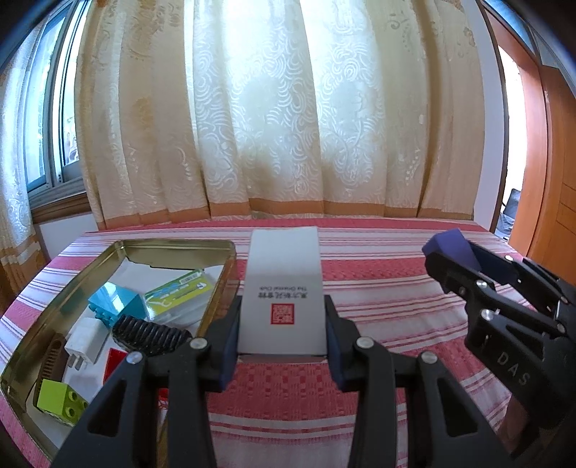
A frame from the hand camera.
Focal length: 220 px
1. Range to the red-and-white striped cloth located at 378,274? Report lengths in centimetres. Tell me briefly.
28.7 centimetres.
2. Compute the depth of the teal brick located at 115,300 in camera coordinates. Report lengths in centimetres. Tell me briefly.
The depth is 17.5 centimetres.
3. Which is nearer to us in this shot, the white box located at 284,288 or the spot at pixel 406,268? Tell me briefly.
The white box located at 284,288 is closer.
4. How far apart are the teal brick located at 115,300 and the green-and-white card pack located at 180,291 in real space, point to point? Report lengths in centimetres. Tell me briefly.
That's roughly 7.6 centimetres.
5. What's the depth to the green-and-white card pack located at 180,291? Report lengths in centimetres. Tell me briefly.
19.9 centimetres, roughly.
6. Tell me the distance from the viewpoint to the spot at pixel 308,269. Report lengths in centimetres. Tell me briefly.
Roughly 11.3 centimetres.
